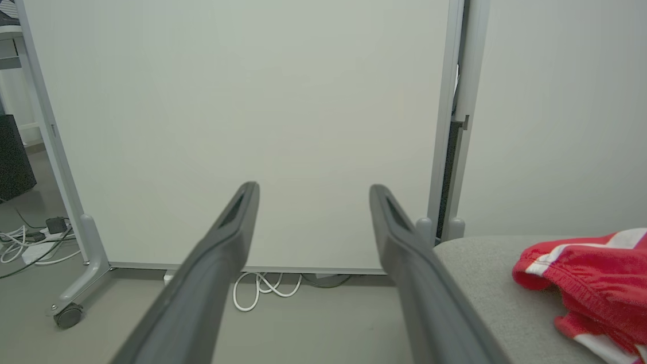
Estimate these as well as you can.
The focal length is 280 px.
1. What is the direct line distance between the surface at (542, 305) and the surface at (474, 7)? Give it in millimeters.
Roughly 556 mm.
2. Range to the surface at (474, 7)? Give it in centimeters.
About 56.0 cm from the camera.
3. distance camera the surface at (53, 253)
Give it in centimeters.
Somewhere near 103.0 cm.
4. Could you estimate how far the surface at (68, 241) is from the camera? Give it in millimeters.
Close to 1101 mm.
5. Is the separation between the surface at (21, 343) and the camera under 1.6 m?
yes
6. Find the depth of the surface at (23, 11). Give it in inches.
That's 23.5 in.
